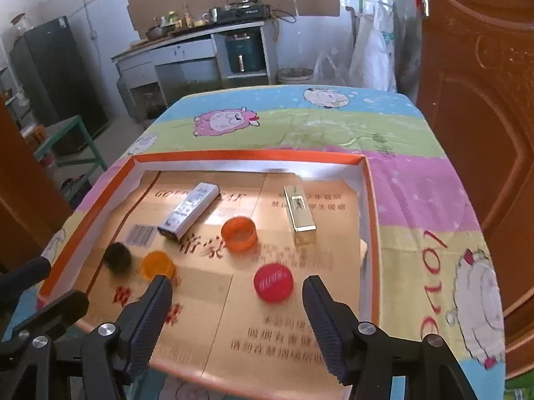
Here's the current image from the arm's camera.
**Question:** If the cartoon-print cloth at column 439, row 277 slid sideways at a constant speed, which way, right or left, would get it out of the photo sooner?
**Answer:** right

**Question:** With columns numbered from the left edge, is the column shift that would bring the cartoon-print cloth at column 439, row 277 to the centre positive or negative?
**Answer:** negative

